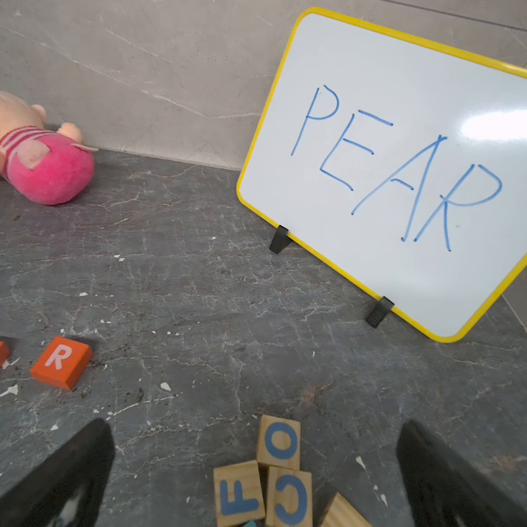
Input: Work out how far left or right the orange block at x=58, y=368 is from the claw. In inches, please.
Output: Left by 6.1 in
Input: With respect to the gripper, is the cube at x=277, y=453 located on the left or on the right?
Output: Right
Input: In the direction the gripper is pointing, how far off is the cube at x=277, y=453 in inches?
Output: Approximately 2.7 in
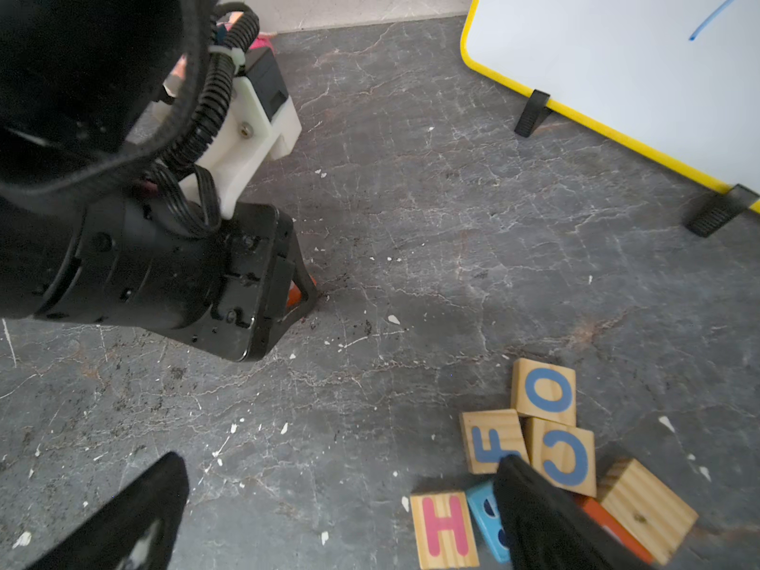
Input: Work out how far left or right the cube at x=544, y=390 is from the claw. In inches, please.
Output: Right by 4.5 in
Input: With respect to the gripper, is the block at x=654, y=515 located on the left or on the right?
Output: Right
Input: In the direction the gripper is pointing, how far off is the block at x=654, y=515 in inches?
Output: Approximately 1.2 in
